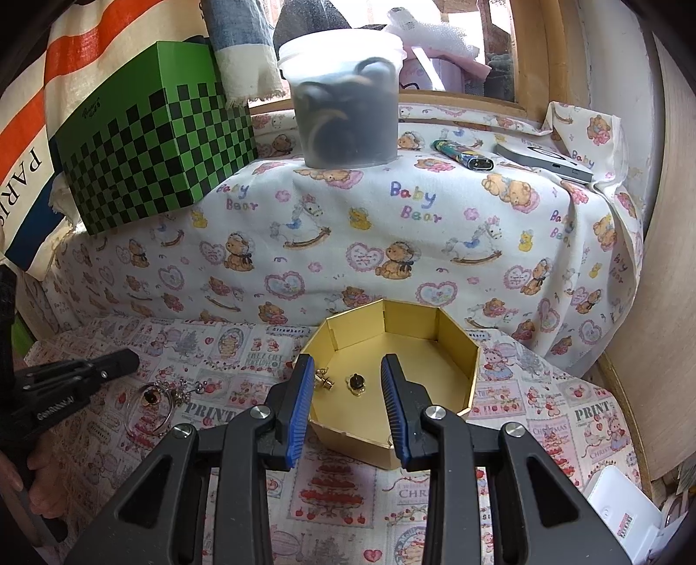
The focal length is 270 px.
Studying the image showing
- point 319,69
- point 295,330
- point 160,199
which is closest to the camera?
point 319,69

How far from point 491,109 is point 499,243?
0.633 ft

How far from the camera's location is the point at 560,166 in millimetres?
159

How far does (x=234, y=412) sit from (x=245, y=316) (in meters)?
0.11

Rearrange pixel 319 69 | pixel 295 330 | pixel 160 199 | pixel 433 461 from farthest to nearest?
pixel 295 330 > pixel 160 199 > pixel 319 69 > pixel 433 461

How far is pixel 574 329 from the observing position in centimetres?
23.0

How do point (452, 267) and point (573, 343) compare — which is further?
point (573, 343)

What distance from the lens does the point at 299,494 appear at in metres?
0.13

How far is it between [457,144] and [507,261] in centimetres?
11.8

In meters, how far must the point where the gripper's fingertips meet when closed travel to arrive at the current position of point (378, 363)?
0.09

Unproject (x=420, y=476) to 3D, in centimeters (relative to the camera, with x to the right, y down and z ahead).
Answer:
(4.6, 11.8, 13.7)

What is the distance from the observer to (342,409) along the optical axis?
0.601 ft

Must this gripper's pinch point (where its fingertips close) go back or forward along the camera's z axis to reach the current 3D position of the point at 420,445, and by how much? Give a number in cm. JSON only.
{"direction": "back", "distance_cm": 6.2}

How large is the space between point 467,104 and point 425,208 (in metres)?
0.19

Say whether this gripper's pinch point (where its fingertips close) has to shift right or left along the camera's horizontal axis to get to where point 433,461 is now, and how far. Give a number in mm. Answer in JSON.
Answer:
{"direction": "right", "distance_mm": 24}

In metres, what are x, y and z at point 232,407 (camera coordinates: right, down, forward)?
(-0.095, 0.093, 0.189)

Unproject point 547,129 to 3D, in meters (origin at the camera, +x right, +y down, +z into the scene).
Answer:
(0.235, -0.194, 0.203)

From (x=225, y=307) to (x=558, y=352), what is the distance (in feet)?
1.30

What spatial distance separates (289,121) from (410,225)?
178 millimetres

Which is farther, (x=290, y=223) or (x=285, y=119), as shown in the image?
(x=285, y=119)

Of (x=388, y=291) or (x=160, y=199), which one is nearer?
(x=160, y=199)

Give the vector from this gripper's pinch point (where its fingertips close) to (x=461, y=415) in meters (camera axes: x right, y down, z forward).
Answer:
(0.060, 0.030, -0.004)

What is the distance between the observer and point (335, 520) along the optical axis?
4.73 inches

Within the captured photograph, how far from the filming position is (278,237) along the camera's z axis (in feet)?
0.66

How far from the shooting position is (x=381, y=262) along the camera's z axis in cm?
20.8

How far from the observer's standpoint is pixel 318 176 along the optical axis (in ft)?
0.55

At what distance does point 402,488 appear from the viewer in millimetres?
133
